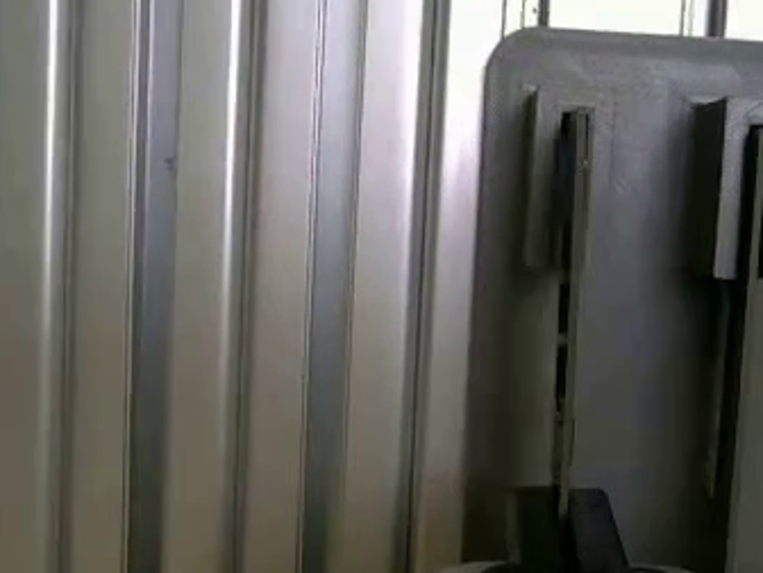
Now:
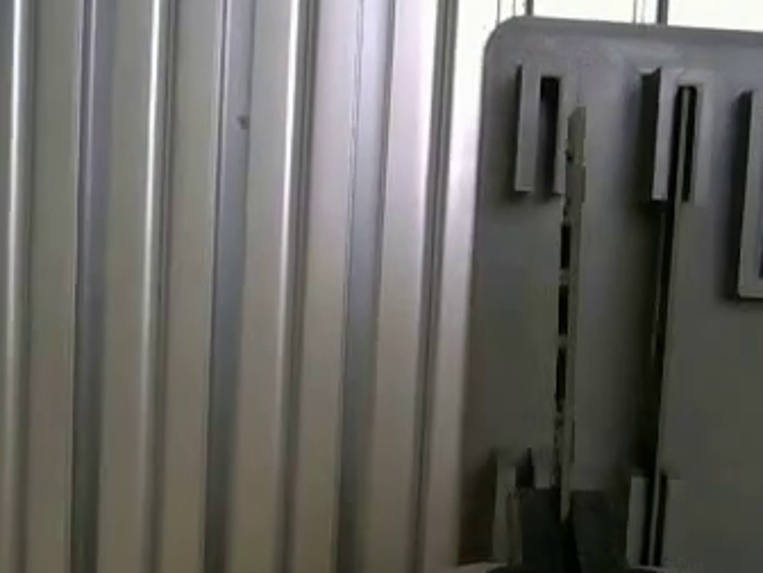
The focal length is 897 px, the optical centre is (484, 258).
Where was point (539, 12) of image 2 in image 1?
[556, 18]
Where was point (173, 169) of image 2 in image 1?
[76, 226]
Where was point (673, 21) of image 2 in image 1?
[734, 31]
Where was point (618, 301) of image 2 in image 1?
[661, 401]
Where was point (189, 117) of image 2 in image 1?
[96, 158]
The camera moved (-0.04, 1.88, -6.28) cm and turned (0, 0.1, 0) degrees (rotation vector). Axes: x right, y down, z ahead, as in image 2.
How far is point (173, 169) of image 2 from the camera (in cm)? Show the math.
In image 1: (76, 226)
Lens distortion: small
Without the rotation = (76, 226) rotated by (0, -0.1, 0) degrees = (74, 226)
Disparity in x = 74 - 173 = -99 px
Pixels from centre = 74 - 484 = -410 px
Depth = (focal length * move right - pixels from centre * move ahead) / disparity = (897 * (-0.04) - (-410) * (-6.28)) / (-99) = (-35.88 - 2574.8) / (-99) = -2610.68 / (-99) = 26.4 cm
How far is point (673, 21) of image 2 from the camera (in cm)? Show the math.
In image 1: (734, 31)
Lens distortion: small
Without the rotation = (734, 31) rotated by (0, -0.1, 0) degrees = (732, 31)
Disparity in x = 732 - 673 = 59 px
Pixels from centre = 732 - 484 = 248 px
Depth = (focal length * move right - pixels from centre * move ahead) / disparity = (897 * (-0.04) - 248 * (-6.28)) / 59 = (-35.88 - (-1557.44)) / 59 = 1521.56 / 59 = 25.8 cm
